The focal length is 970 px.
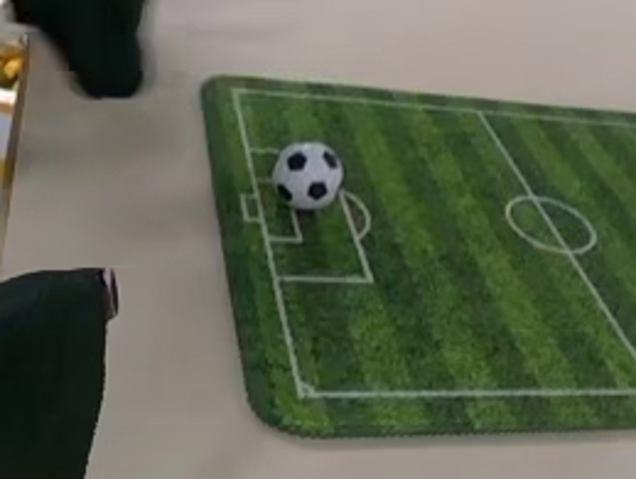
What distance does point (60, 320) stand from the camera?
0.088 meters

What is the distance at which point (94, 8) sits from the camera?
322mm

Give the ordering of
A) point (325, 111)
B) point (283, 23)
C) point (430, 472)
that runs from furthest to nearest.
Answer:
1. point (283, 23)
2. point (325, 111)
3. point (430, 472)

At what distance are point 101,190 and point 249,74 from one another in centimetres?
11.1

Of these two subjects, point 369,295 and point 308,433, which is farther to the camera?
point 369,295

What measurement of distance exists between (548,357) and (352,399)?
0.063m

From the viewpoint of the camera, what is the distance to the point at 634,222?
349mm

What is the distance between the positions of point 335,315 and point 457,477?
0.206ft

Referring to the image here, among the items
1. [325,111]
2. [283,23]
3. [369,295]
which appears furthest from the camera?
[283,23]

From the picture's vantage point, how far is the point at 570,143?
397 millimetres

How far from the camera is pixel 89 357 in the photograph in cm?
9.5

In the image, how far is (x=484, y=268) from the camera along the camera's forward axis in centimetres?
30.5

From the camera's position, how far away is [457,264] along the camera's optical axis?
12.04 inches

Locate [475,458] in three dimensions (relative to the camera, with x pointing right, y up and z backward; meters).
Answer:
(0.039, -0.054, -0.237)

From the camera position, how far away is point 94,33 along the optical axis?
1.053 ft

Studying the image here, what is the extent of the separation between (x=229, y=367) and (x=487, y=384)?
0.068 meters

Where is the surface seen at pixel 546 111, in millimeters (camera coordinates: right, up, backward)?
(101, 57, -421)

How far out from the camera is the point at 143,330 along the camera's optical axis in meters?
0.260

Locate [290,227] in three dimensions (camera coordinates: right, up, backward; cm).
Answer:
(-0.8, 0.4, -30.9)

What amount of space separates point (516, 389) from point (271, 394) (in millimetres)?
67

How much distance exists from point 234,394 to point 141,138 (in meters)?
0.131

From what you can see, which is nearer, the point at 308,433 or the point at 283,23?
the point at 308,433

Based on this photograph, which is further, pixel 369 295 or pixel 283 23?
pixel 283 23
